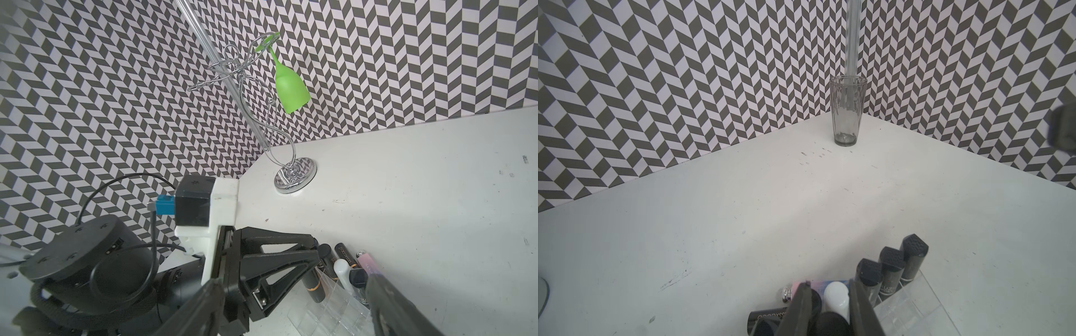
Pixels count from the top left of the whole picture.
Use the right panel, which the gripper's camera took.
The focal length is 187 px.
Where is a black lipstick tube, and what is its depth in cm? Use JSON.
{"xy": [829, 323], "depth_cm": 6.4}
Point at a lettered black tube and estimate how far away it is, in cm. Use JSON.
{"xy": [773, 313], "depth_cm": 19.8}
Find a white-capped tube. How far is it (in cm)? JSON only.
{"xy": [836, 296], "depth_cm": 7.9}
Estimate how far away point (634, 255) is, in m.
0.265
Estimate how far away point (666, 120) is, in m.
0.396
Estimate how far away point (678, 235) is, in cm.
28.7
